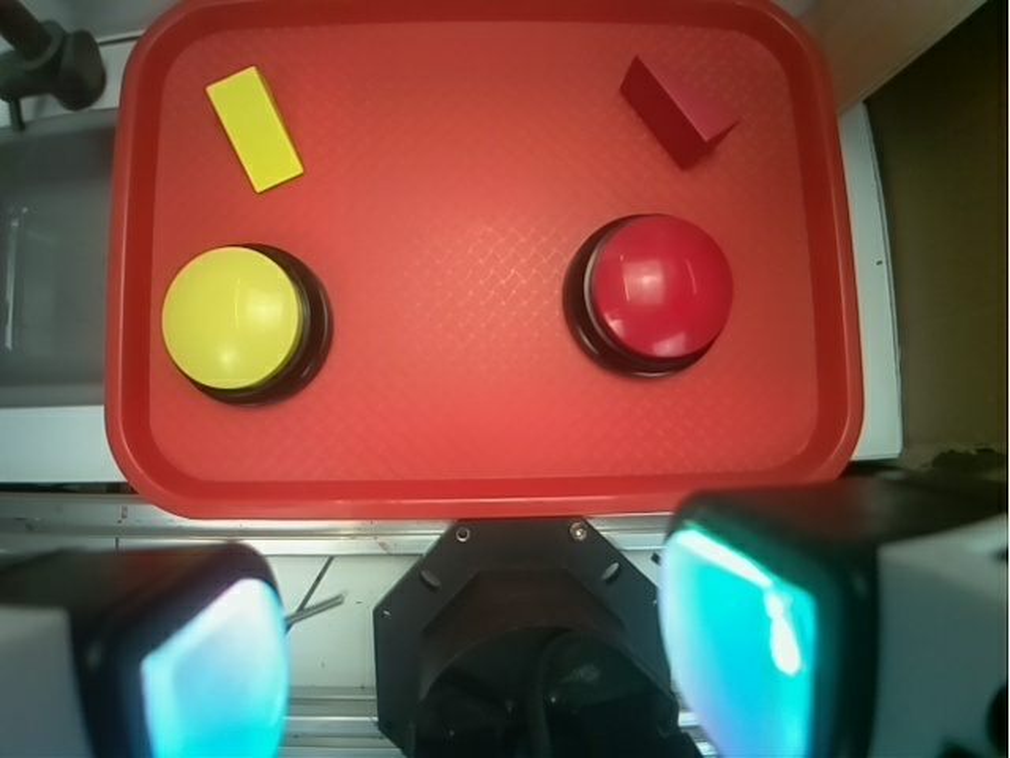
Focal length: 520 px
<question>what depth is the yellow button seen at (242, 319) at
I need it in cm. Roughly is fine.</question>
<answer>Somewhere near 25 cm.</answer>
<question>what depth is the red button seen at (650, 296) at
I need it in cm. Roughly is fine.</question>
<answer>Somewhere near 25 cm.</answer>
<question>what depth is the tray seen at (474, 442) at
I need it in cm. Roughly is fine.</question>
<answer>Somewhere near 28 cm.</answer>
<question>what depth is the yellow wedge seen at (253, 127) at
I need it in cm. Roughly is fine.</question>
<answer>Somewhere near 29 cm.</answer>
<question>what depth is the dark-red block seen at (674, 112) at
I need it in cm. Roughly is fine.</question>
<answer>Somewhere near 27 cm.</answer>
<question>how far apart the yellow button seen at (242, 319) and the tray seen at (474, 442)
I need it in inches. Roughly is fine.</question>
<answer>Close to 5 in.</answer>
